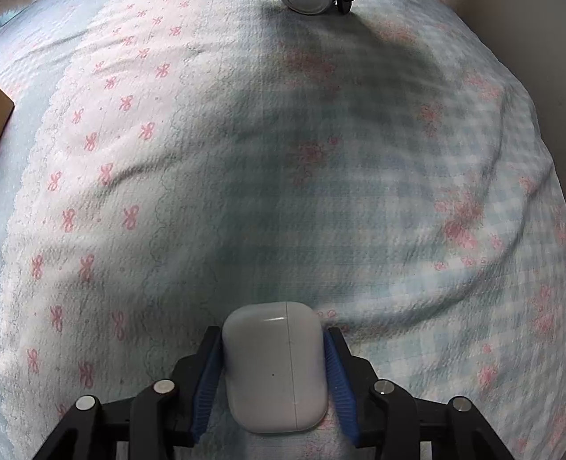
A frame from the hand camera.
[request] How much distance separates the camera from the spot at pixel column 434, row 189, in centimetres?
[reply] approx. 14.4cm
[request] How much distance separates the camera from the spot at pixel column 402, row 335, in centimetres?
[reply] approx. 11.5cm
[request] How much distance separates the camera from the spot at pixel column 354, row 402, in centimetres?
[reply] approx. 6.5cm
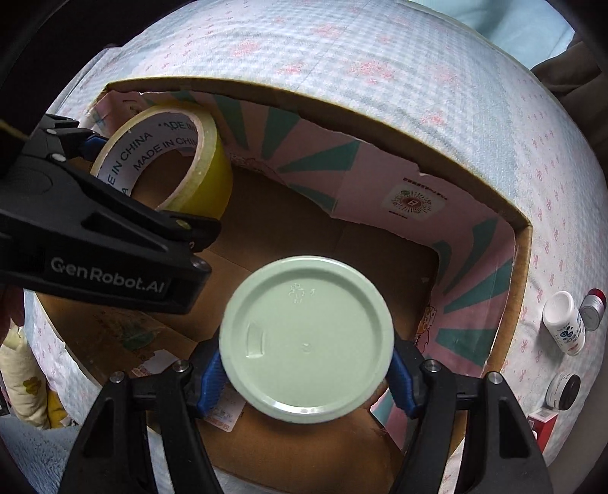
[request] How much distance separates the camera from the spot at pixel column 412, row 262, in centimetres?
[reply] approx. 16.8cm
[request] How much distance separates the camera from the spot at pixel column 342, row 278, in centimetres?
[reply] approx. 8.8cm
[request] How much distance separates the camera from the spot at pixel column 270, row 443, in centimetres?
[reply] approx. 9.3cm
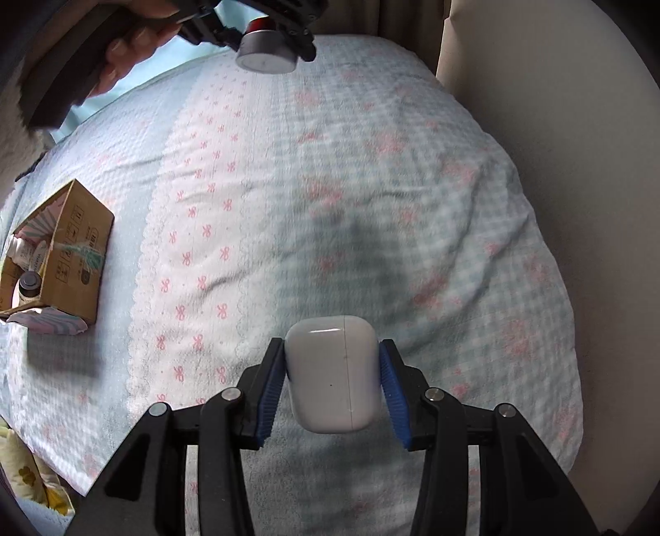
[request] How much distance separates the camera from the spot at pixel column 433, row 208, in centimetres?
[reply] approx. 24.7cm
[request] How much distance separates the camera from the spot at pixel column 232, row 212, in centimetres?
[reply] approx. 25.8cm
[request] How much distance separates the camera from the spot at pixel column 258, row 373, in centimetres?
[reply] approx. 8.7cm
